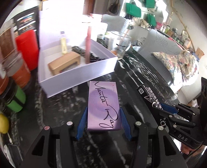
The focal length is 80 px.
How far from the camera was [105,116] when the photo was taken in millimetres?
109

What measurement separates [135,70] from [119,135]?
0.834 ft

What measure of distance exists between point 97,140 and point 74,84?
0.15 meters

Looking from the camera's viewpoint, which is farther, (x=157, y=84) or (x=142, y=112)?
(x=157, y=84)

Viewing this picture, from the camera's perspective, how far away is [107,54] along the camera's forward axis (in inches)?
10.02

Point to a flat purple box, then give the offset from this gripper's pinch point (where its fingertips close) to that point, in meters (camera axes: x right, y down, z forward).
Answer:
[104,104], offset (0.002, -0.008, -0.010)

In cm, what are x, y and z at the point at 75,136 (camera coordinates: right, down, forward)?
(-2.7, 4.8, 6.4)

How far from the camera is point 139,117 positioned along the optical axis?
18.0 centimetres

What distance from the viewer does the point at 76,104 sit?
177 mm

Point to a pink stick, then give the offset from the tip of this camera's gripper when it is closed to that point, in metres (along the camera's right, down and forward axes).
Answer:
(88, 42), offset (-0.042, -0.166, 0.073)

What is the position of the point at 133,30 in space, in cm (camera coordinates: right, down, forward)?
(86.1, -163.1, 171.4)

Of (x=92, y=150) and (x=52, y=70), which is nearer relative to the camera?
(x=92, y=150)

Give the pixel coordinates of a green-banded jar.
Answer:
(15, 101)

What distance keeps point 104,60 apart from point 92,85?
0.10 m

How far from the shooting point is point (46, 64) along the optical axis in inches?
9.37

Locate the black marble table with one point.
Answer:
(135,75)

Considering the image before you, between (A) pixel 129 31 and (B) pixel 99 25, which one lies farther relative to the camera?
(A) pixel 129 31

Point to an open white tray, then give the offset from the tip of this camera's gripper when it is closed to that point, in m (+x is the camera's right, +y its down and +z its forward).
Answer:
(77, 76), offset (-0.062, -0.062, 0.058)

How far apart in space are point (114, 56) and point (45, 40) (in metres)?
0.30

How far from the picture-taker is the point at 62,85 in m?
0.18

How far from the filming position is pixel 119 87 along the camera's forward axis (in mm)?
230

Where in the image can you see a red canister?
(27,48)

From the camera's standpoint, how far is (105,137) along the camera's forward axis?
0.470 ft
